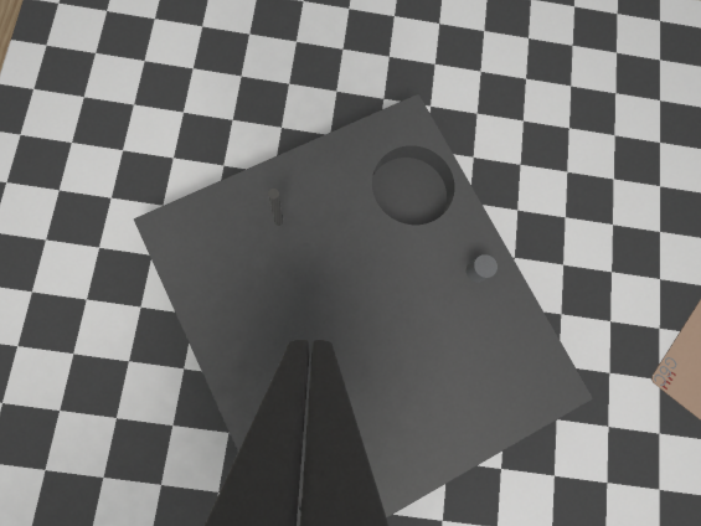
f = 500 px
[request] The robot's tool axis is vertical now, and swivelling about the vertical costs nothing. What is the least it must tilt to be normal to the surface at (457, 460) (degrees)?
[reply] 0 deg
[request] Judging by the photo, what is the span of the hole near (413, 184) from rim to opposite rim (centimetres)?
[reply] 5 cm
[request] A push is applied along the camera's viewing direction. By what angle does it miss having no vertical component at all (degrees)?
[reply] 77 deg
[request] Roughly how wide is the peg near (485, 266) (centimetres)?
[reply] 1 cm
